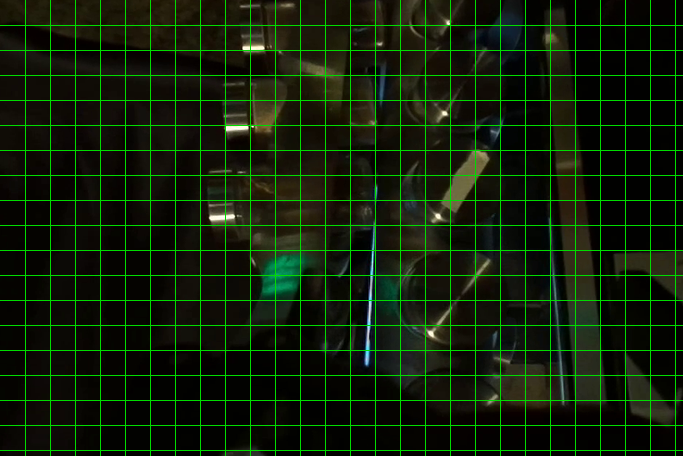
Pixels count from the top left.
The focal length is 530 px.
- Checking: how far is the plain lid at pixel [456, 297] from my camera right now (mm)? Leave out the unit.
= 238
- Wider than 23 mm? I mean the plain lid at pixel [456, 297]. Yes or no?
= yes
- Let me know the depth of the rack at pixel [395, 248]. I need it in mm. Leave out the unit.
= 276
